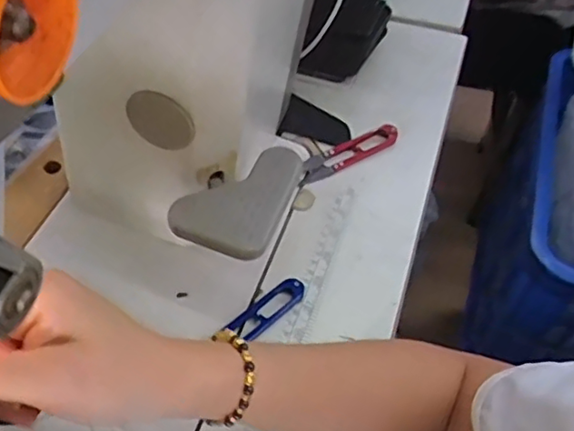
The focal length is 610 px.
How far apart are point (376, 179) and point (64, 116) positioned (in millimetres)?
275

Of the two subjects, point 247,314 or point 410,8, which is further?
point 410,8

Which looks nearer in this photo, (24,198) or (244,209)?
(244,209)

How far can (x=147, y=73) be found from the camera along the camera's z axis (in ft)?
1.209

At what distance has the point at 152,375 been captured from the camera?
0.859 feet

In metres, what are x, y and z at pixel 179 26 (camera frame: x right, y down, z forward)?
(-0.059, -0.103, 0.332)

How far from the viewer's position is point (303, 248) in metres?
0.505

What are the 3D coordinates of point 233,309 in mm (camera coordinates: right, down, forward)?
(-40, 71, 462)

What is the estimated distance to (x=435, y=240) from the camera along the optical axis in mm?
1228

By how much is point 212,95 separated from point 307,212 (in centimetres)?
17.4

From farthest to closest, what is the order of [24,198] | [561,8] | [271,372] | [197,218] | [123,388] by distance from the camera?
[561,8] > [24,198] > [197,218] > [271,372] > [123,388]

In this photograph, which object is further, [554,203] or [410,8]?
[410,8]

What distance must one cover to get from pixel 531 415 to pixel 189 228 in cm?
23.0

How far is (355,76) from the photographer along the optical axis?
631 mm

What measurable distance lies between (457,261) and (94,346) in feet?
3.540

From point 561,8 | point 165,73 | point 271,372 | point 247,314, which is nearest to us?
point 271,372

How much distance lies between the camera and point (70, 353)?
0.240 meters

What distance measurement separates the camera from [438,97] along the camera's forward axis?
60.8 cm

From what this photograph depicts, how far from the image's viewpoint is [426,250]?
1.217m

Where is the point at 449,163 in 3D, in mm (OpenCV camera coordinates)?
(408, -132, 1535)

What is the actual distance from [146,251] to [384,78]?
0.304m

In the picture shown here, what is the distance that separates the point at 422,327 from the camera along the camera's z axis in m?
1.228

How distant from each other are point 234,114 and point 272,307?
0.503 ft
